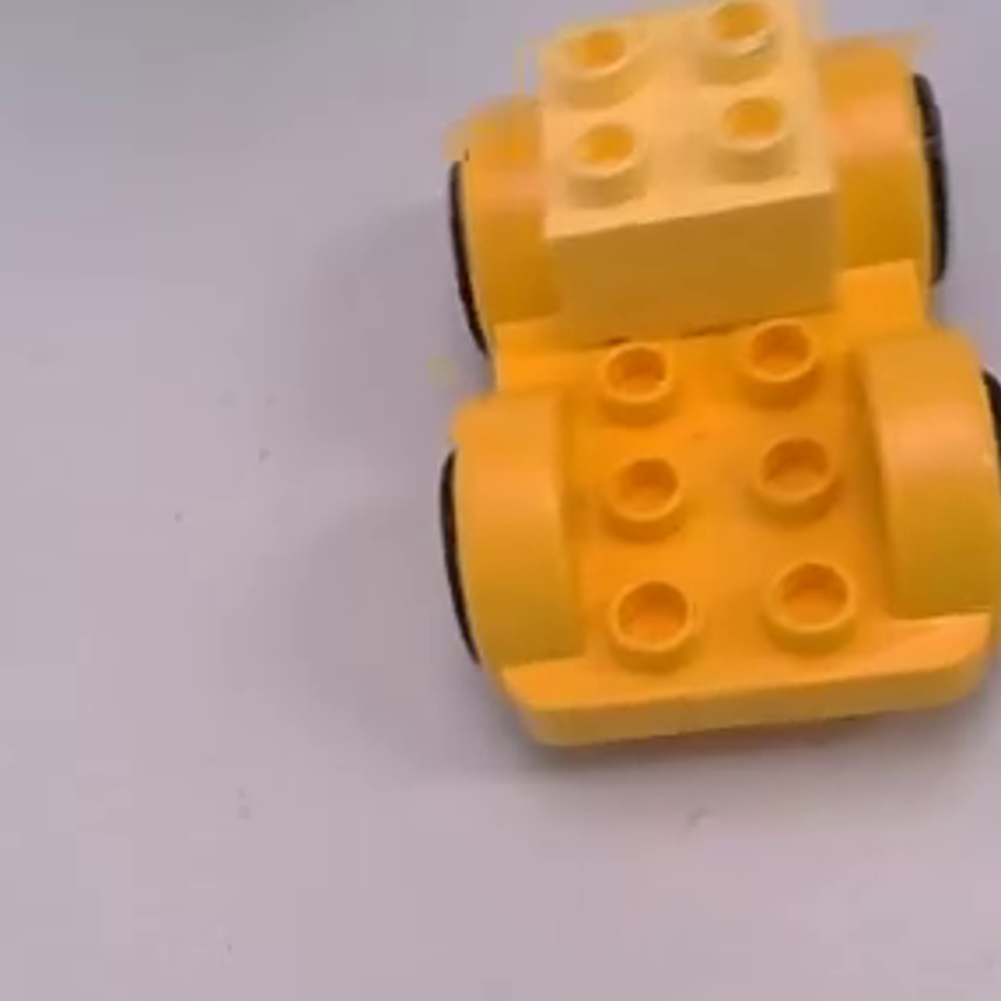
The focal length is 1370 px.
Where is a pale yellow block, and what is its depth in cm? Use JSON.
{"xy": [684, 117], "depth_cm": 15.6}
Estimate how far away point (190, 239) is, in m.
0.224
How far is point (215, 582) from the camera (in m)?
0.189
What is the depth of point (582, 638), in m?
0.147
